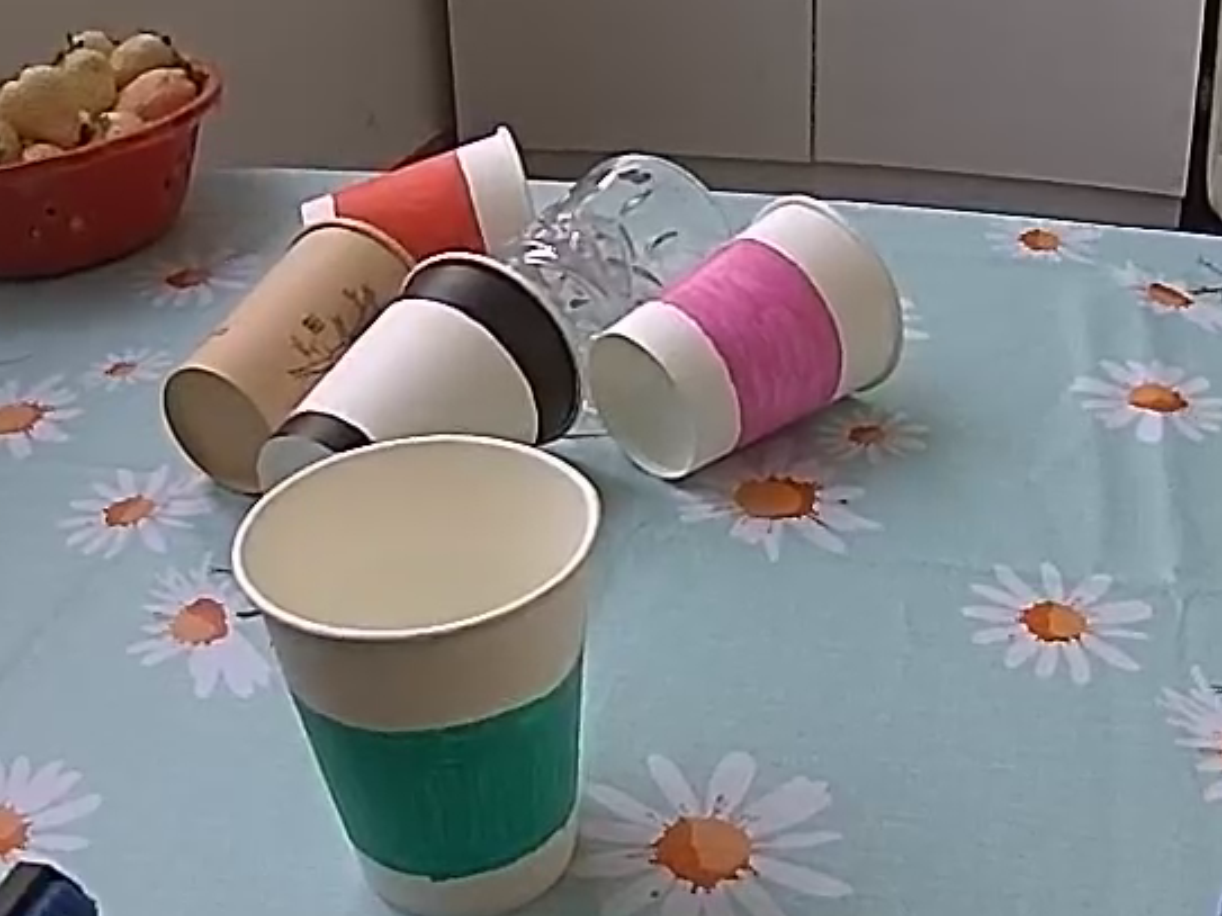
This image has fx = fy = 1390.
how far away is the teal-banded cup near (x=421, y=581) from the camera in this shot 30.0 cm.
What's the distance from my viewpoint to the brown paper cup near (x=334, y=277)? 46.6 cm.
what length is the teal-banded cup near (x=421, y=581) 10.4 cm.
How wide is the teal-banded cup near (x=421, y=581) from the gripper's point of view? 6.0 cm.
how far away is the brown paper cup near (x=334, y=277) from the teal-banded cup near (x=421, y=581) 20.0 cm.
